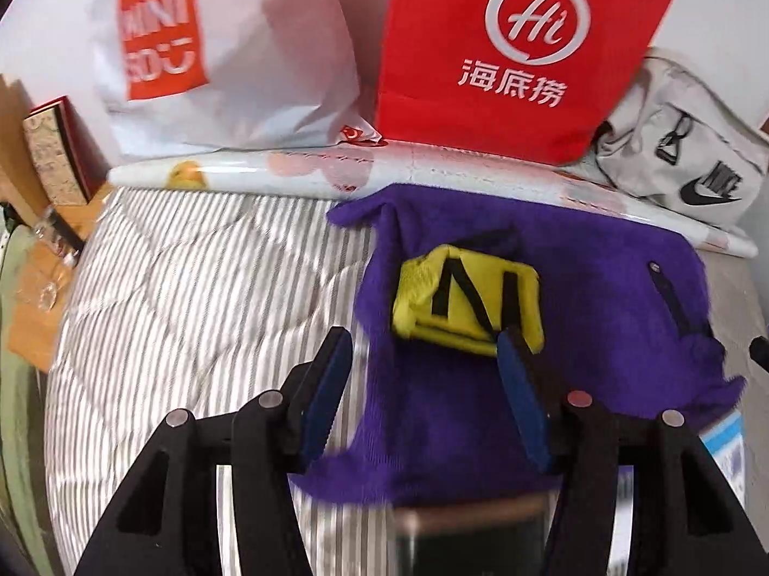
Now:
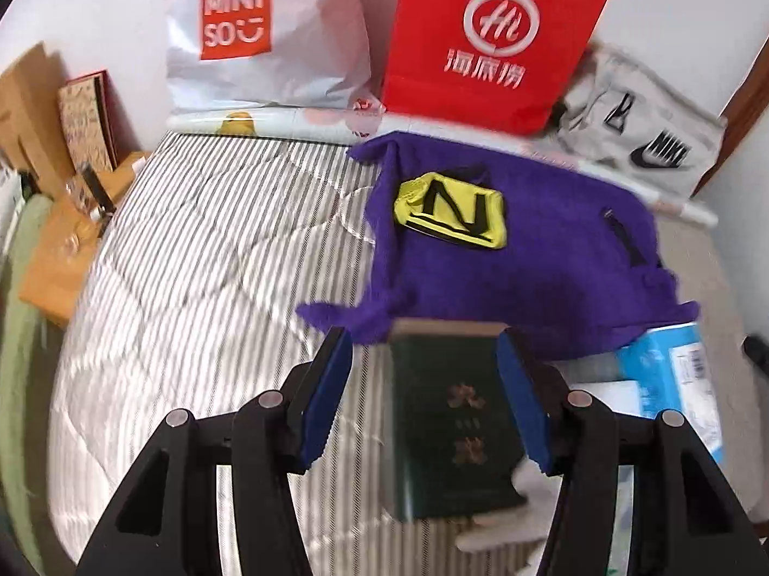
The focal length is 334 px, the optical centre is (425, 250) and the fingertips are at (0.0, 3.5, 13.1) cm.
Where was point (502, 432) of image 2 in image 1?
out of view
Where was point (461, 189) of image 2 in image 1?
[484, 268]
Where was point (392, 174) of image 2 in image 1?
[390, 255]
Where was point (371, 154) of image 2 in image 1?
[360, 218]
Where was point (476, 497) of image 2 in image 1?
out of view
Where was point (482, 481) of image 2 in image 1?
out of view
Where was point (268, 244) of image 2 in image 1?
[232, 357]
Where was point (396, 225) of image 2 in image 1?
[396, 340]
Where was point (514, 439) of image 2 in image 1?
out of view
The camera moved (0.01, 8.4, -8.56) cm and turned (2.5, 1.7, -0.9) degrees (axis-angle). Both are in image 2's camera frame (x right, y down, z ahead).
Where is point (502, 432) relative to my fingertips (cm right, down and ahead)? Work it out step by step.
Same point in image 1: out of view, so can't triangulate
Depth by eye ≈ 16.8 cm
Right of the camera ≈ 4.4 cm
Down from the camera ≈ 10.5 cm
Offset = (right, down, depth) − fingertips = (4.4, 10.5, 16.8) − (0.0, 3.5, 13.1) = (4.4, 7.0, 3.7) cm
Would the fingertips close on that exact spot? no
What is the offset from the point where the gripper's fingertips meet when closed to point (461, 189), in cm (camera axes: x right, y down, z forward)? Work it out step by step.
Same point in image 1: (484, 268)
Lens distortion: small
Without the rotation = (484, 268) rotated by (-2.5, -1.7, 0.9) degrees = (474, 283)
Disparity in y = 283 − 189 = 94 px
Pixels from centre = 283 − 250 = 33 px
Depth = (focal length × move down − pixels from centre × move ahead) / disparity = (334 × 8.4 − 33 × (-8.56)) / 94 = (2805.6 − (-282.48)) / 94 = 3088.08 / 94 = 32.9 cm
Right of the camera = (x − centre x) × depth / focal length = (461 − 425) × 32.9 / 334 = 3.5 cm
Down from the camera = (y − centre y) × depth / focal length = (189 − 250) × 32.9 / 334 = -6.0 cm
Offset = (right, down, depth) − fingertips = (3.5, -6.0, 32.9) − (0.0, 3.5, 13.1) = (3.5, -9.5, 19.8) cm
Would the fingertips close on that exact spot? no
